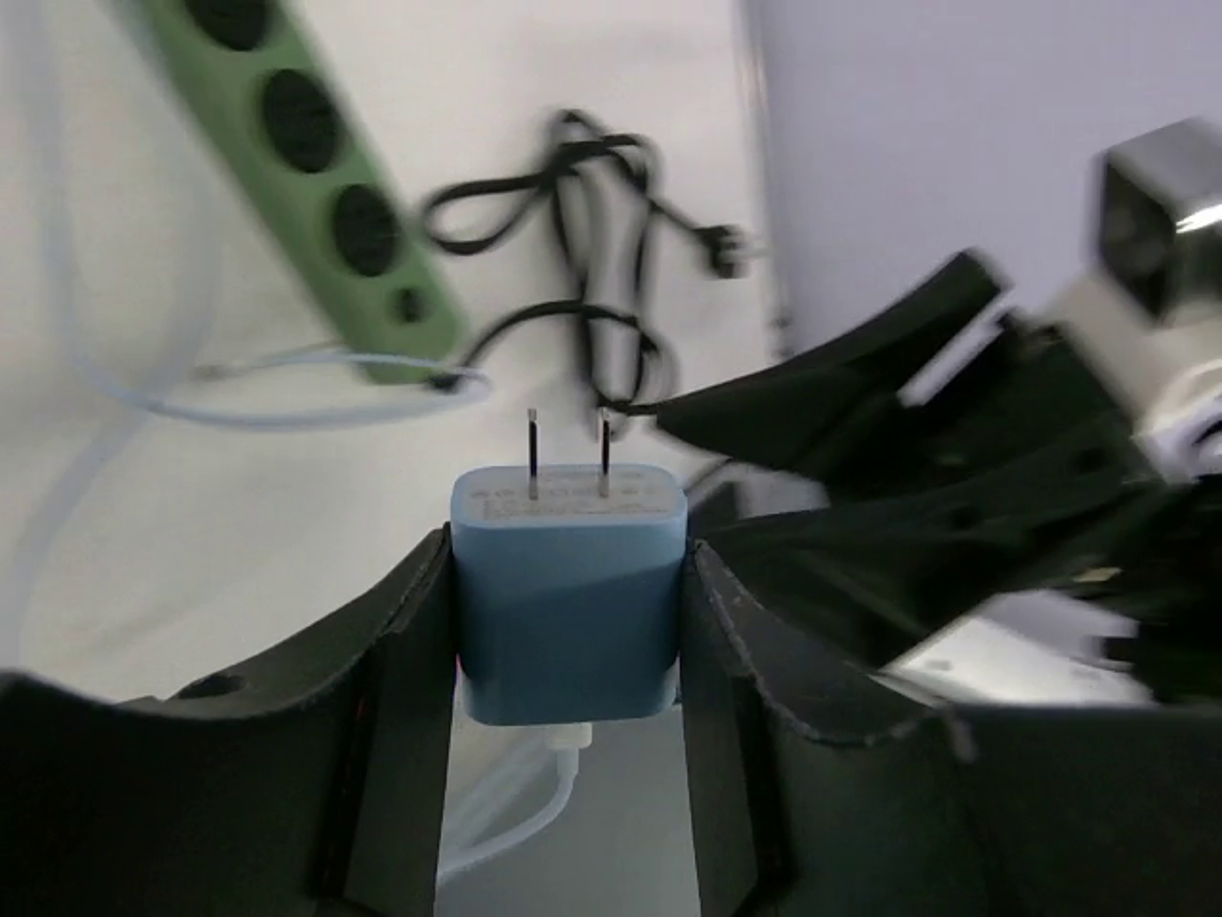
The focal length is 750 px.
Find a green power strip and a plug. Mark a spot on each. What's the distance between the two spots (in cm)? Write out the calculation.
Green power strip: pixel (249, 75), depth: about 26.0 cm
Plug: pixel (569, 553), depth: about 12.4 cm
Gap across the image: about 19.3 cm
Depth gap = 26.0 - 12.4 = 13.6 cm
Total distance = sqrt(gap across the image^2 + depth gap^2) = sqrt(19.3^2 + 13.6^2) = 23.6 cm
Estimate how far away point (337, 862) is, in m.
0.074
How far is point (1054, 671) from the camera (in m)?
0.465
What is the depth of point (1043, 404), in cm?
22.1
